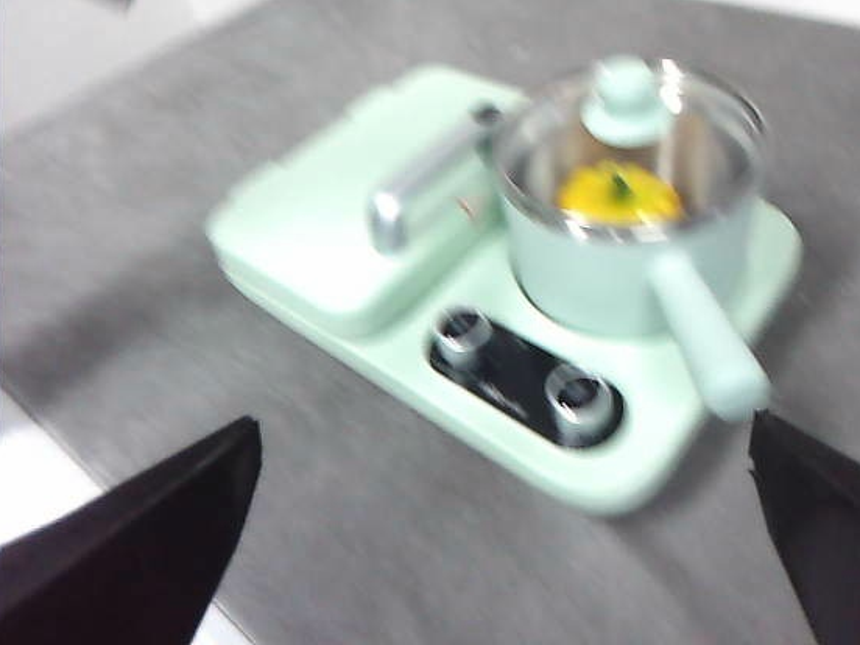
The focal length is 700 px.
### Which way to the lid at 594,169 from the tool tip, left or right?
right

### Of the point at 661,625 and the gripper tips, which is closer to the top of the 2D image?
the gripper tips

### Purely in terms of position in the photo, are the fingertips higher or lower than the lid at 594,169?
lower

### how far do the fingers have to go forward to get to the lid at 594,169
approx. 35.3 centimetres

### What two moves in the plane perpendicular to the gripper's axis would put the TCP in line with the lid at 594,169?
5.9 centimetres right; 3.4 centimetres down

